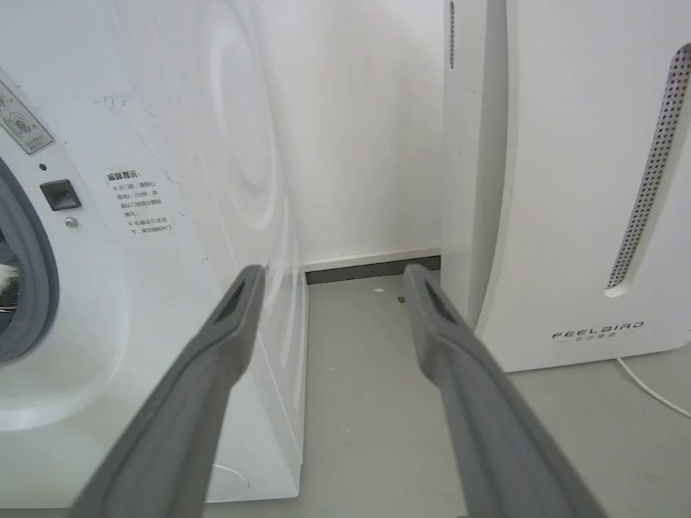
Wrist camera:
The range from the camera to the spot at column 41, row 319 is 31 cm.
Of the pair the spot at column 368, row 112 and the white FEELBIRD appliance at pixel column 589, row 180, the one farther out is the spot at column 368, row 112.
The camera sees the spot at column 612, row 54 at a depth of 35 cm.
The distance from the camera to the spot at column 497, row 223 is 49 cm.
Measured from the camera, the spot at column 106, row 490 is 5 cm away.
